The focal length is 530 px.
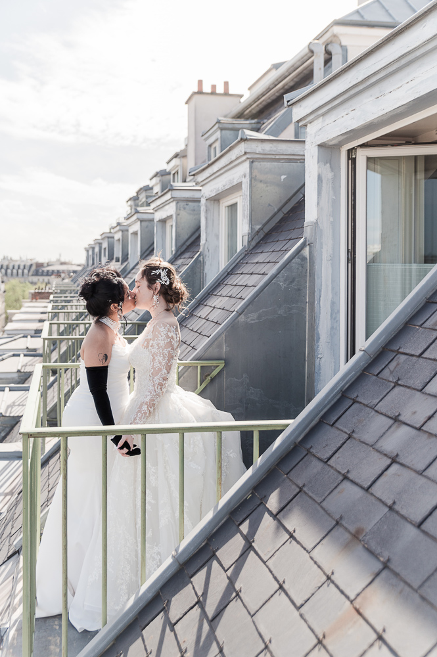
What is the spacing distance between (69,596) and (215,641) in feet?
5.31

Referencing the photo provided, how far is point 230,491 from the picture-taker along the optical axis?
93.4 inches

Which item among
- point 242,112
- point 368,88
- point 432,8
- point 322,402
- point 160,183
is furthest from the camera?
point 160,183

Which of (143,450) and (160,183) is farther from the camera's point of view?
(160,183)

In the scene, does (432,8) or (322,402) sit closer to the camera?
(322,402)

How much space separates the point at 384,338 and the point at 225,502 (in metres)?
1.05

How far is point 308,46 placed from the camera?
16.2ft

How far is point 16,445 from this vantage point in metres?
7.07

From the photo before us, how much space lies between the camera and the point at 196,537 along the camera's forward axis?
227cm

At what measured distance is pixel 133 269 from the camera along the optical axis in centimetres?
1641

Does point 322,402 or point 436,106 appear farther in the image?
point 436,106

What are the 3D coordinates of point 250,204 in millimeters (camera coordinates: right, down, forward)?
(372, -1431, 6180)

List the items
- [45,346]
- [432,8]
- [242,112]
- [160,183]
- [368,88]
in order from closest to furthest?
[432,8]
[368,88]
[45,346]
[242,112]
[160,183]

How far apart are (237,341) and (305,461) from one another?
2.37 metres

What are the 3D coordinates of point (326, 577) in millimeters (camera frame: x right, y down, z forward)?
(342, 789, 1696)

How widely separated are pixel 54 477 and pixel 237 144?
4.19 metres

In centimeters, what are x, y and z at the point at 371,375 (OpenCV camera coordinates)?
(69, 21, 242)

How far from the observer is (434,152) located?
4.04 m

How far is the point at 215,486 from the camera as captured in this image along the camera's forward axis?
3535 millimetres

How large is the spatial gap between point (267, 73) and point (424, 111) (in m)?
12.1

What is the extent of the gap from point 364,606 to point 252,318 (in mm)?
3200

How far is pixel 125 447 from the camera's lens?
9.53ft

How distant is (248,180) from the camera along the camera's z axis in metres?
6.20
